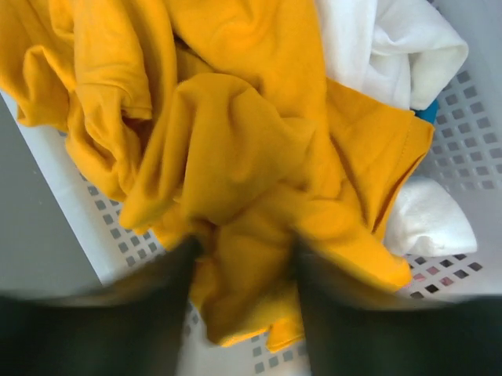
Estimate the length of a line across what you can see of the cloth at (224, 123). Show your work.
True size: about 9.8 cm
Edge pixels: (121, 213), (320, 41)
Apparent size = sqrt((320 - 121)^2 + (213 - 41)^2) = 263 px
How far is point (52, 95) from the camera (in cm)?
16.0
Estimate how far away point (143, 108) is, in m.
0.115
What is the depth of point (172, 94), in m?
0.114
